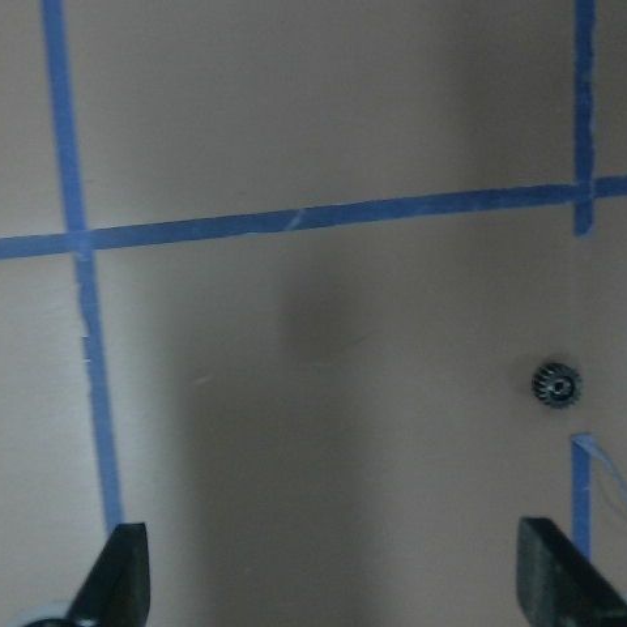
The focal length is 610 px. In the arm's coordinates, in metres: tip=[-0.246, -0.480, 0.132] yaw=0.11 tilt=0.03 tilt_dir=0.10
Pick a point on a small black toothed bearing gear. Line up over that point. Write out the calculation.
Small black toothed bearing gear: at (555, 384)
Going straight down, the gripper lands at: (300, 397)
Offset right in the picture ~ 0.128 m
Offset up in the picture ~ 0.004 m
Picture right, in the arm's axes = (cos(yaw), sin(yaw)) = (cos(0.11), sin(0.11)) = (0.994, 0.110)
Picture up, in the arm's axes = (-sin(yaw), cos(yaw)) = (-0.110, 0.994)
Move = offset right * picture right + offset up * picture up = 0.128 * (0.994, 0.110) + 0.004 * (-0.110, 0.994) = (0.127, 0.018) m
New position = tip + move = (-0.246, -0.480) + (0.127, 0.018) = (-0.119, -0.462) m
Distance to move = sqrt(0.127**2 + 0.018**2) = 0.128 m
Lined up already (within 0.02 m)? 0.128 >= 0.02, so no
